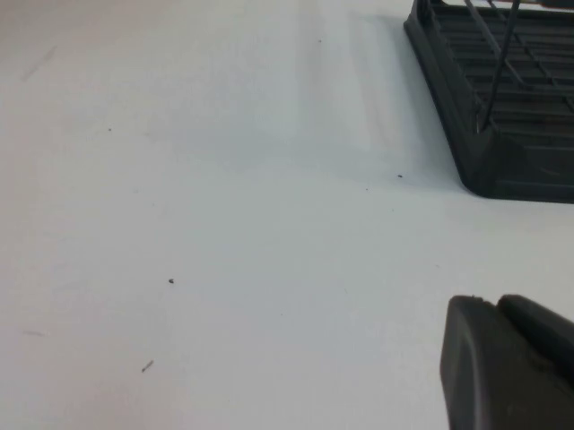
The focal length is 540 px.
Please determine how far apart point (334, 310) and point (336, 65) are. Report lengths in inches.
11 inches
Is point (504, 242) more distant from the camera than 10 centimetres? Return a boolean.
true
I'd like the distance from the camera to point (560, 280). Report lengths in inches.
12 inches
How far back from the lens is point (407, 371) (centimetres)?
26 centimetres
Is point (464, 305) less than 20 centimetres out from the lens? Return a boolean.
true
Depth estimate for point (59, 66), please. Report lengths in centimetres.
49 centimetres
